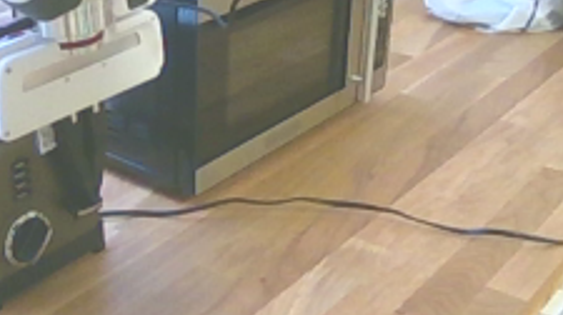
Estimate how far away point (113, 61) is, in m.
0.931
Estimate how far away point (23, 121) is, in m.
0.875
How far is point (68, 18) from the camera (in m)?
0.855
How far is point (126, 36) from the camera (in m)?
0.936
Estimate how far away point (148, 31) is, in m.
0.949
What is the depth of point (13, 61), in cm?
84.9
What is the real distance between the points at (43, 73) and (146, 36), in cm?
12.0
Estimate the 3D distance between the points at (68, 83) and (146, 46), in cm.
9.6
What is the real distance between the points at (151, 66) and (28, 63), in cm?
14.7
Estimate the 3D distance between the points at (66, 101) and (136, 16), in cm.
10.2
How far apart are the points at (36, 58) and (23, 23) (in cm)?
3.1
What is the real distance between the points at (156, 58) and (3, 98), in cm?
17.8
